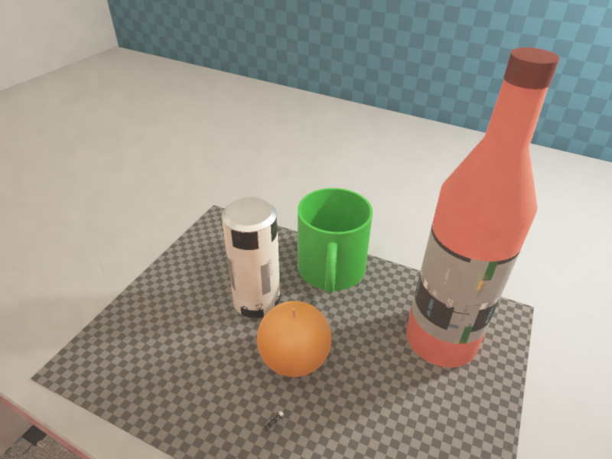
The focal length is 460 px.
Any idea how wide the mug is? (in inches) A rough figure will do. 3
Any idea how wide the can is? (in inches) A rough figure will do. 2
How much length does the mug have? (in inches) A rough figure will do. 5
